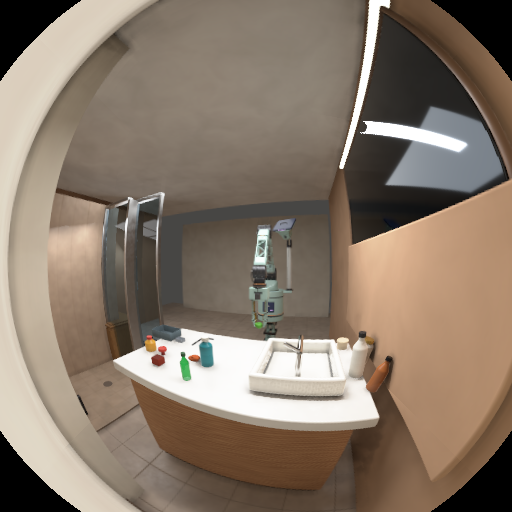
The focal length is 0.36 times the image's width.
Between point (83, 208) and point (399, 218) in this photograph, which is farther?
point (83, 208)

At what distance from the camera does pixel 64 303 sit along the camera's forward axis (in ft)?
4.11

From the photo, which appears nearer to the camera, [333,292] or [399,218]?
[399,218]

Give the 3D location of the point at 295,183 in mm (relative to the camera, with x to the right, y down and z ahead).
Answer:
(586, -1076, 2589)

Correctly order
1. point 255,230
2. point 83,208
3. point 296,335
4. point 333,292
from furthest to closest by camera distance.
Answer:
point 255,230
point 296,335
point 333,292
point 83,208

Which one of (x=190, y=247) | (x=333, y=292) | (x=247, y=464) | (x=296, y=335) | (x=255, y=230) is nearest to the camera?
(x=247, y=464)

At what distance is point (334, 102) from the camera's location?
95.7cm

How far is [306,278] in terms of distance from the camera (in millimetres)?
4428

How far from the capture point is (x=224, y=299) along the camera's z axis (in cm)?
498.8

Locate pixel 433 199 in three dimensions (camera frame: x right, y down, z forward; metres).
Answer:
(0.506, -0.161, 0.343)

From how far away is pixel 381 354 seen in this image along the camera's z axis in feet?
2.02

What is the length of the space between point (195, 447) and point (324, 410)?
76.9 cm

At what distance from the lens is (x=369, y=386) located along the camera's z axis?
511mm

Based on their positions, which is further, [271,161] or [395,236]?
[271,161]

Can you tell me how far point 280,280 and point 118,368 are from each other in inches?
163.67

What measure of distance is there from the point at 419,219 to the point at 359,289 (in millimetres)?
754

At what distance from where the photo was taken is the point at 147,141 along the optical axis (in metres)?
1.35

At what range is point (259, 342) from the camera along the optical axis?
112.1 centimetres

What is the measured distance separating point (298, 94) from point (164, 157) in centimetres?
151.5

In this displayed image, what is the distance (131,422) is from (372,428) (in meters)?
1.82

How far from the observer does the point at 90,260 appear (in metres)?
1.67

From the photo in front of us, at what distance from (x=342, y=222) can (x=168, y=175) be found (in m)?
2.31

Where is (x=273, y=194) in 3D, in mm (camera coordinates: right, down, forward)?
(301, -1058, 3088)
